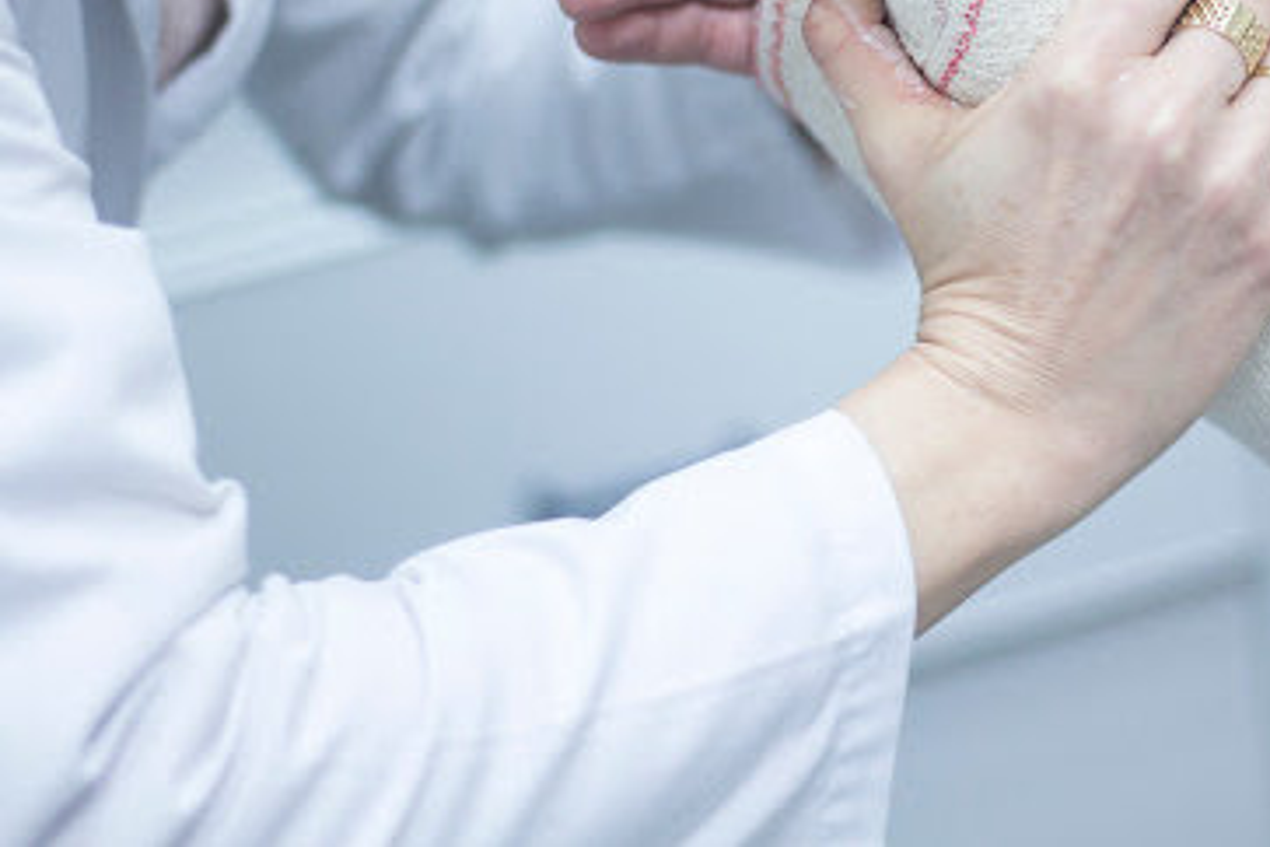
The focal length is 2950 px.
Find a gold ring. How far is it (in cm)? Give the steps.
Position in the image: (1229, 26)
Opposite edges: (1191, 5), (1268, 47)
Apparent size = sqrt((1268 - 1191)^2 + (47 - 5)^2) = 88 px
Real size ≈ 1.9 cm
Distance = focal length * real size / apparent size = 2950 * 1.9 / 88 = 63.7 cm
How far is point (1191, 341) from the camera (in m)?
0.63
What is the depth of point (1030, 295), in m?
0.63
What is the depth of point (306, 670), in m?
0.59
